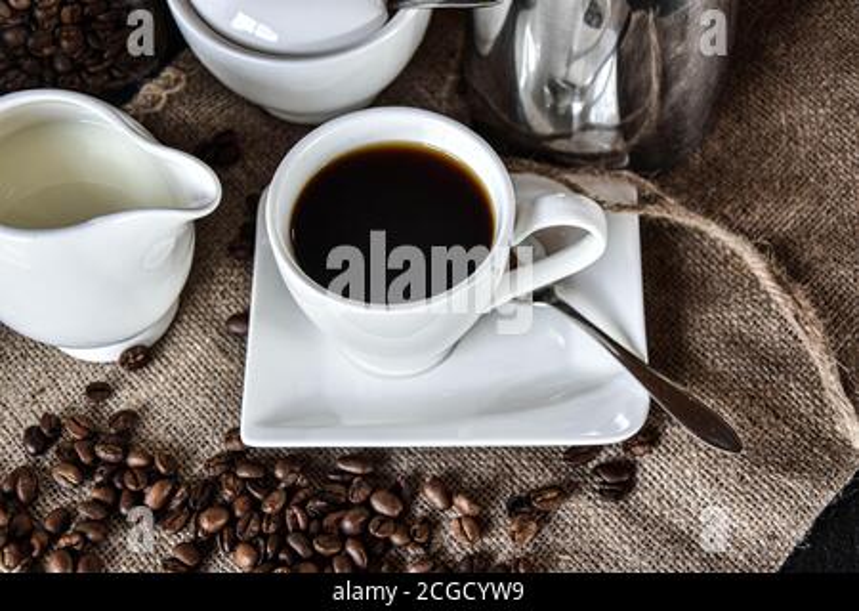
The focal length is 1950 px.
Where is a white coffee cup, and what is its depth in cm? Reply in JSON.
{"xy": [445, 310], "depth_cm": 62.3}
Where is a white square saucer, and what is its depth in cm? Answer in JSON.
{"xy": [462, 384], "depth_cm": 67.7}
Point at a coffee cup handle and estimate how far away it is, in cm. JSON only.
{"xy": [548, 216], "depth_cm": 62.7}
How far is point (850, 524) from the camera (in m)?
0.683
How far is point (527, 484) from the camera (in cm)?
67.6
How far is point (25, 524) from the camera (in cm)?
66.9
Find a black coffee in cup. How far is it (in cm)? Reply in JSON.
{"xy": [392, 224], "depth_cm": 64.8}
